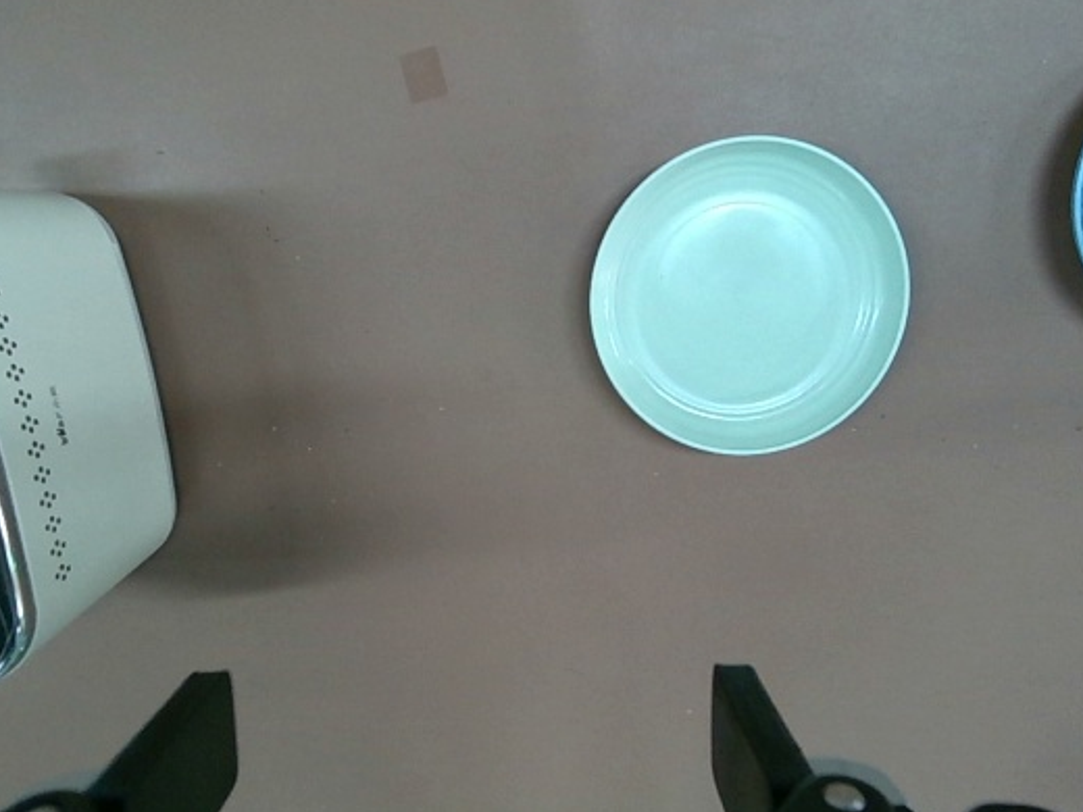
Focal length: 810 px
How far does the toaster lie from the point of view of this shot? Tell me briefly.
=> Somewhere near 40.9cm.
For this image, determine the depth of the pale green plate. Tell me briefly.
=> I'd say 52.0cm.
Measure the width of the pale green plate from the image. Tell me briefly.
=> My estimate is 20.2cm.
